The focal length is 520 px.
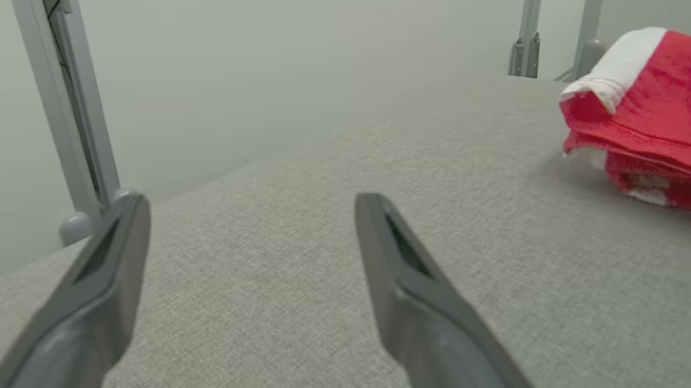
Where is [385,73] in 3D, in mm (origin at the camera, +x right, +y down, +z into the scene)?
(70, -218, 945)

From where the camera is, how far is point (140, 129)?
63.1 cm

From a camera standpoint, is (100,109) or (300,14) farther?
(300,14)

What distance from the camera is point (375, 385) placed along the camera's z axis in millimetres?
221

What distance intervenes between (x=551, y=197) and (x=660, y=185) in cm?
6.0

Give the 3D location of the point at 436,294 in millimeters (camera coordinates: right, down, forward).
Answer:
(13, 15, 82)

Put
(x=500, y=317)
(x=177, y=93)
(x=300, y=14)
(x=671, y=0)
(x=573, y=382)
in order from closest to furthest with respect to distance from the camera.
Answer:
(x=573, y=382) → (x=500, y=317) → (x=177, y=93) → (x=300, y=14) → (x=671, y=0)

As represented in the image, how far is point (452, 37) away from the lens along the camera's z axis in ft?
3.45

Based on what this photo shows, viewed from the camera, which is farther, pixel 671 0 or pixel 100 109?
pixel 671 0

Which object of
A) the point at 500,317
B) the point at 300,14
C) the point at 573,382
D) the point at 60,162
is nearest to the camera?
the point at 573,382

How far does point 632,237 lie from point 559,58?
3.185ft

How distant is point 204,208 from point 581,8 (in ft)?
3.32

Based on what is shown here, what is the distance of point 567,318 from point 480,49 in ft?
3.21

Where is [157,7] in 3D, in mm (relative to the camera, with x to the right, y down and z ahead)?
(-225, -225, 588)

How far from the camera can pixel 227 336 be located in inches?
9.54

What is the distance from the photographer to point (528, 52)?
119.6cm

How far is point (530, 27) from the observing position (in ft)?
3.86

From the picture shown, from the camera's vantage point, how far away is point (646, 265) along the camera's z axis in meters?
0.29

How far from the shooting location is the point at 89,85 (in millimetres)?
560

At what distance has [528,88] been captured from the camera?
56.4 cm

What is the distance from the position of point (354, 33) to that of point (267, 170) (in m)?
0.51

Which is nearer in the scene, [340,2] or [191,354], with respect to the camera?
[191,354]

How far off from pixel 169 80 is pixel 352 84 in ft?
1.15
